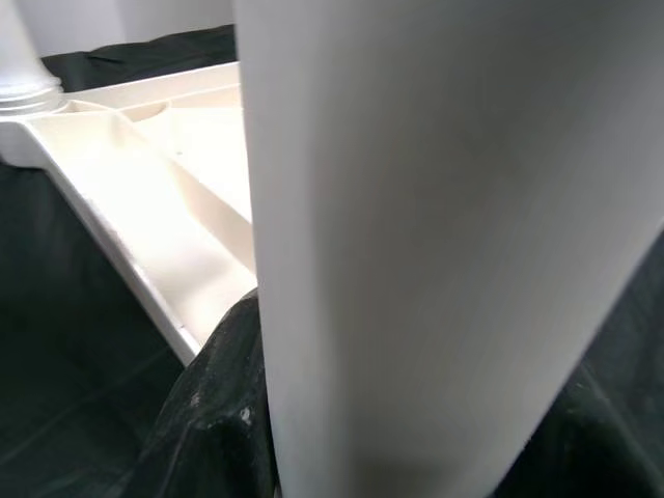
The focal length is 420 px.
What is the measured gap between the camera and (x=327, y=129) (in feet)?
0.160

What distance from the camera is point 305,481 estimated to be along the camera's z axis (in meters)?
0.063

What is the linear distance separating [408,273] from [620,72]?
1.19 inches

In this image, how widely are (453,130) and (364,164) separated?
10 mm

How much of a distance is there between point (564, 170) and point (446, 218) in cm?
1.4

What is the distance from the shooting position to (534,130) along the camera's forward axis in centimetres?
4.4

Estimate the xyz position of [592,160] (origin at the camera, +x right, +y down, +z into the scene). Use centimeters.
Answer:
(2.8, -0.9, 4.6)

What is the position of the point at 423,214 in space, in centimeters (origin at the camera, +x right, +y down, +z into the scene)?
(1.1, -0.3, 4.9)

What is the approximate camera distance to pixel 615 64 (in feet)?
0.132

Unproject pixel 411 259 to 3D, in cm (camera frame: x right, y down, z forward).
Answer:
(1.0, 0.2, 5.2)

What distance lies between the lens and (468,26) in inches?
1.57

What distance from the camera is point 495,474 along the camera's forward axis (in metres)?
0.059

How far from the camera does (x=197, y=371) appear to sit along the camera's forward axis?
0.203ft

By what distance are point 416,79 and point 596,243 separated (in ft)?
0.100

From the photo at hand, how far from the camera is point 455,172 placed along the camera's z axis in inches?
1.83

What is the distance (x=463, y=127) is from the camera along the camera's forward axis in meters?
0.044

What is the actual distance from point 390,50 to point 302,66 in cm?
1.0
